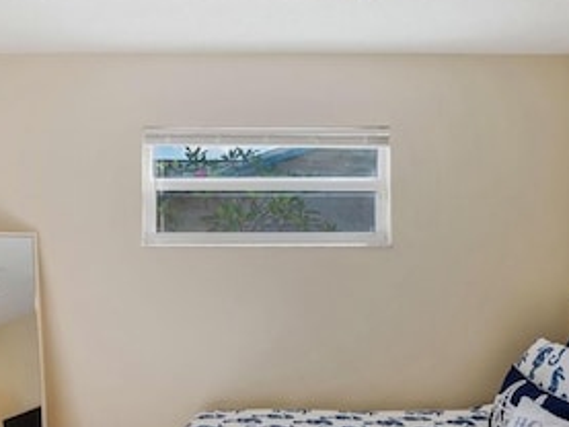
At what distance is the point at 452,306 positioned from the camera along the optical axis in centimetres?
307

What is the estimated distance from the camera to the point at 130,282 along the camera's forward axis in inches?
116

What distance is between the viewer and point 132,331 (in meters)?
2.93

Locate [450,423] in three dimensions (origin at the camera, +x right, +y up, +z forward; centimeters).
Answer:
(73, -94, 270)

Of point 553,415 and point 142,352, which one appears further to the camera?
point 142,352

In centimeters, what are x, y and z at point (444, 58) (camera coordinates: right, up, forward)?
(79, 77, 313)

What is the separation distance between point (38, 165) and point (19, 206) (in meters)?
0.22

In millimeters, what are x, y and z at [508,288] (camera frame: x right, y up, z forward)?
(1115, -383, 3105)

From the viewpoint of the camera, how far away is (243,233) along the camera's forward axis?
308 cm

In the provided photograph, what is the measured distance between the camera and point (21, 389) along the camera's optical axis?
8.82 feet

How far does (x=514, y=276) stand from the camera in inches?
122

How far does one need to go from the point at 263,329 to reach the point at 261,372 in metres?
0.22

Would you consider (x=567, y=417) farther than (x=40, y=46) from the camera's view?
No

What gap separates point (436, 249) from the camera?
3.09m

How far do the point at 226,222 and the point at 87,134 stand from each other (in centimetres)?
83

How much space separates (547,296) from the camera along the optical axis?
3.12m

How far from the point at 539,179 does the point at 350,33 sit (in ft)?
4.04

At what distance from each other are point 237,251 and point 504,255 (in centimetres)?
134

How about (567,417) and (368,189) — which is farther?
(368,189)

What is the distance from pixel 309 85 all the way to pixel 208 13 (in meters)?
0.75

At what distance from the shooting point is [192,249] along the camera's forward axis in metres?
2.98
